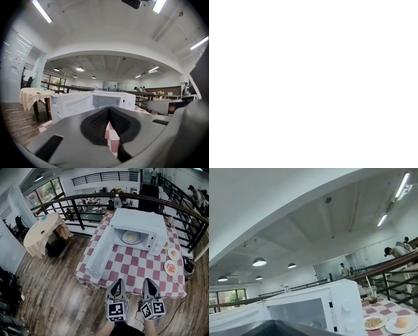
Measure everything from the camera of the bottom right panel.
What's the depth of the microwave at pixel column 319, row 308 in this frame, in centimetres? about 61.2 centimetres
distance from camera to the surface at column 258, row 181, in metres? about 1.598 metres
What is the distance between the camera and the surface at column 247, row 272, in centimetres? about 387.8 centimetres
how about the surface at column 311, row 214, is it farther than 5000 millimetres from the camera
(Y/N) N
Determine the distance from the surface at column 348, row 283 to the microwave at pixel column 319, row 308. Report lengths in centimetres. about 35.5 centimetres
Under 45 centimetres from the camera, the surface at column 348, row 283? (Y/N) Y
